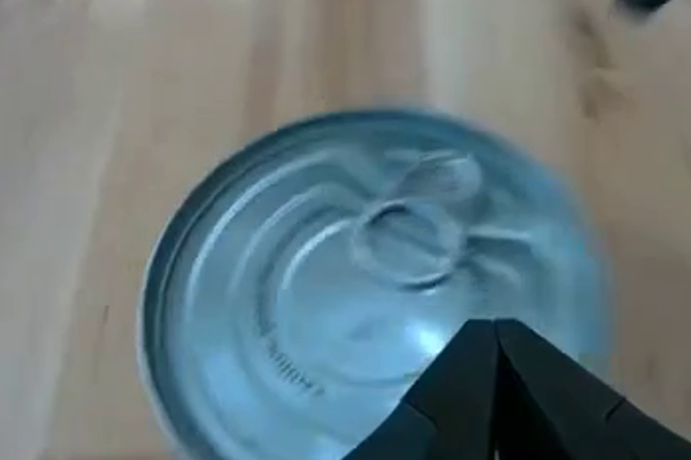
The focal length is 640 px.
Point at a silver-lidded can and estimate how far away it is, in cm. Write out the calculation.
Pixel: (381, 227)
Edges: (139, 359), (574, 204)
Span in pixels = √((574 − 139)² + (359 − 204)²) = 462 px
Real span ≈ 8.6 cm
Distance = focal length × real span ÷ span in pixels = 640 × 8.6 ÷ 462 = 11.9 cm
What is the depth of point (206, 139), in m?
0.174
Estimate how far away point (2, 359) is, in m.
0.140
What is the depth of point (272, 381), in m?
0.112
